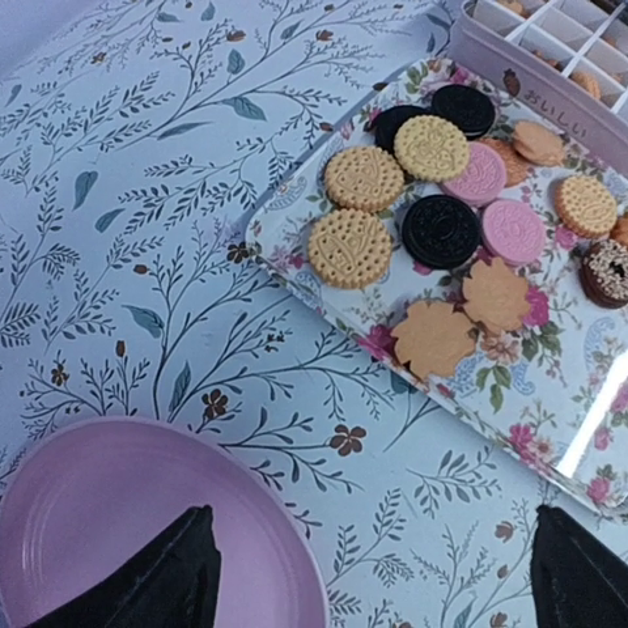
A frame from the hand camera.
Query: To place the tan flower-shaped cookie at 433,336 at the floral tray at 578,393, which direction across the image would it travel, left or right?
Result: right
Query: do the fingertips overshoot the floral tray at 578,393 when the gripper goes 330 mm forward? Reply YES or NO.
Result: YES
